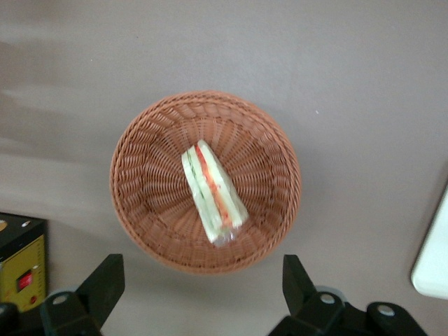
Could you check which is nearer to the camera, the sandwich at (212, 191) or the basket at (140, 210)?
The sandwich, by the look of it.
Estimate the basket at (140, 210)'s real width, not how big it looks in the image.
About 29.1 cm.
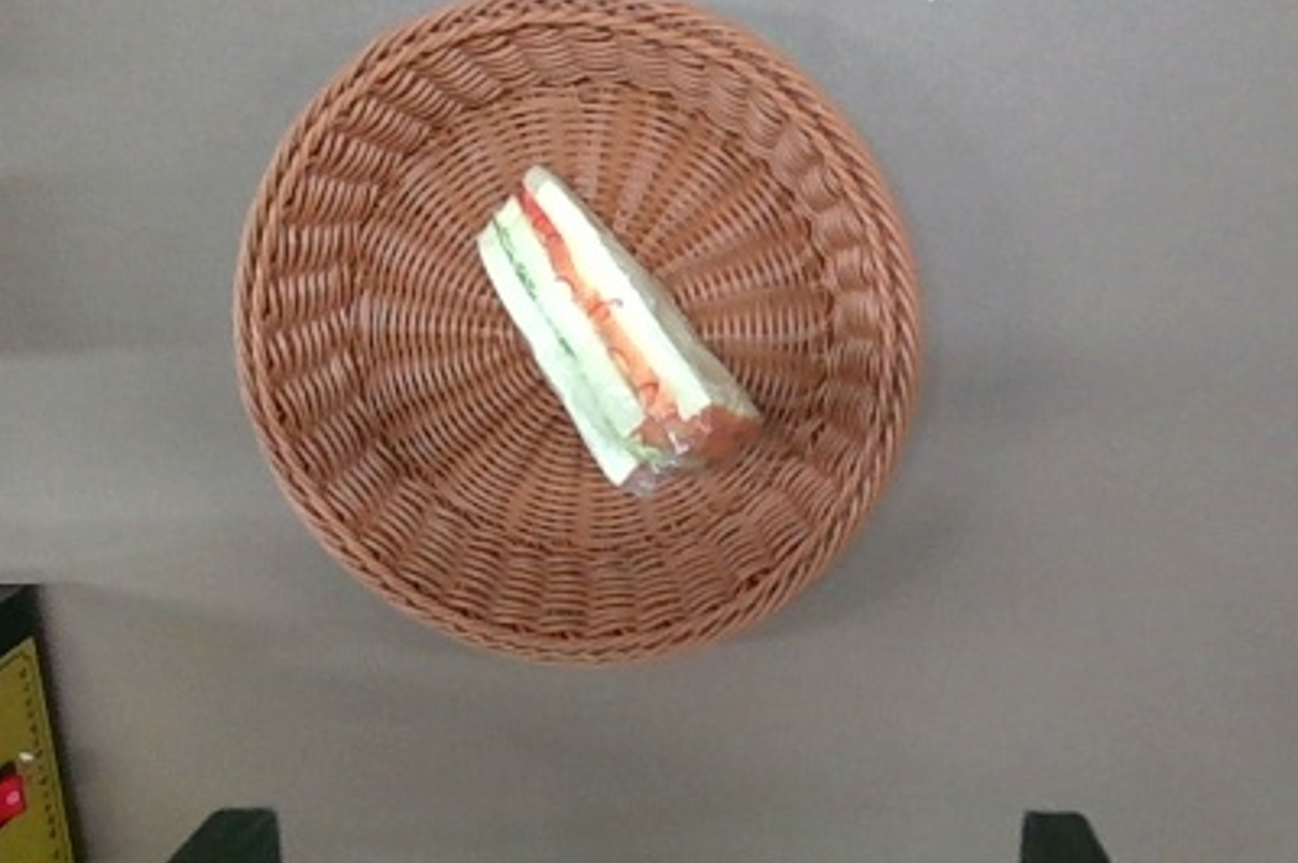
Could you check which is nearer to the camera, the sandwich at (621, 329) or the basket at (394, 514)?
The sandwich, by the look of it.
